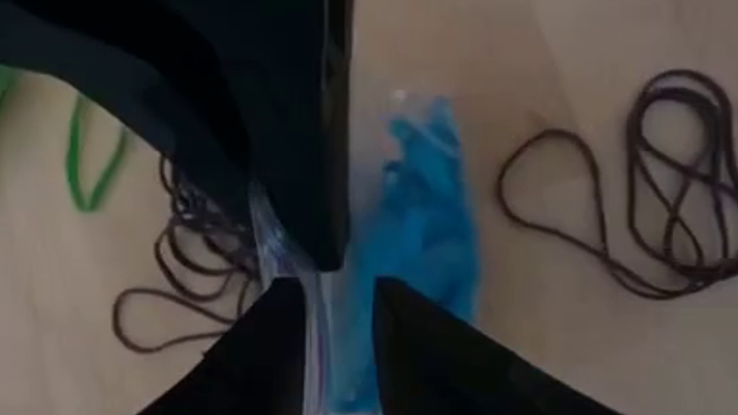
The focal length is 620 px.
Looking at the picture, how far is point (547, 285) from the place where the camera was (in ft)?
0.78

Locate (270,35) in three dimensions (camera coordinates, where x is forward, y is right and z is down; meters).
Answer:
(0.076, -0.012, -0.022)

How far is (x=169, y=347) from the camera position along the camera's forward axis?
0.881 ft

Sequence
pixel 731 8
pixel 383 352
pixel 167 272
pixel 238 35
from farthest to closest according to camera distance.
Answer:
pixel 167 272 → pixel 731 8 → pixel 383 352 → pixel 238 35

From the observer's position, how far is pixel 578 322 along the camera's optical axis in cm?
23.4

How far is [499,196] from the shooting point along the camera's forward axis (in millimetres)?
241

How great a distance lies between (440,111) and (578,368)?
0.349 feet

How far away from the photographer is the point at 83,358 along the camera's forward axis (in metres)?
0.28

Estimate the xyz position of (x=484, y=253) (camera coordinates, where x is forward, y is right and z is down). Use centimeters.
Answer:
(24.1, 4.3, 1.7)

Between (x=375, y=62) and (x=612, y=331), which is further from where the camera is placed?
(x=375, y=62)

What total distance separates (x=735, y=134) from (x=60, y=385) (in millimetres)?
297

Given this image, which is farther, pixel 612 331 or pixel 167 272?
pixel 167 272

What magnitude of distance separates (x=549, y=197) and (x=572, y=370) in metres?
0.06

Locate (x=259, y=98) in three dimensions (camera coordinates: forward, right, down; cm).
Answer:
(8.4, -1.5, -1.5)

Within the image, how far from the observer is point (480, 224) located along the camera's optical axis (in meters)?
0.24

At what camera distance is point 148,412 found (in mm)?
60

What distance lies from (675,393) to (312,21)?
207mm

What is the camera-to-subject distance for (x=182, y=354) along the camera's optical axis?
267mm

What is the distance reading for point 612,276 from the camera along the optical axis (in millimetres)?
232

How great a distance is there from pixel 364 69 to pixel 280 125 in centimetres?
17.2

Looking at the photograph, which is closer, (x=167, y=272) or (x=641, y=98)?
(x=641, y=98)

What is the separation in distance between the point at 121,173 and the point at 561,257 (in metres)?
0.19

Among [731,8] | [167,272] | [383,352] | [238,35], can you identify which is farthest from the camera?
[167,272]
